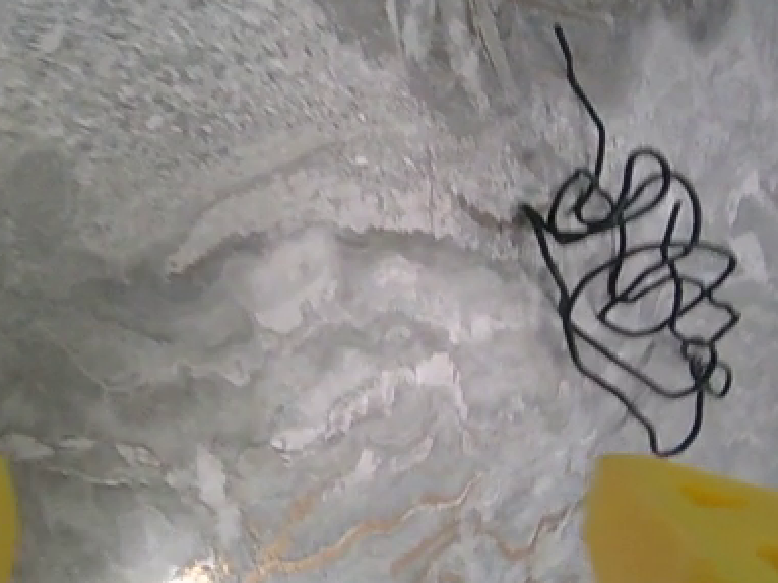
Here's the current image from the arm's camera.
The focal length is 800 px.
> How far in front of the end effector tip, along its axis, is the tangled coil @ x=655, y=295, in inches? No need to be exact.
Roughly 5 in ahead of the tips.
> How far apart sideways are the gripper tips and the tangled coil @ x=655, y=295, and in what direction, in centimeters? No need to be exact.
11 cm right, more or less.
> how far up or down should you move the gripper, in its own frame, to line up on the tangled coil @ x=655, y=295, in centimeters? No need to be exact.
You'd move 6 cm down.
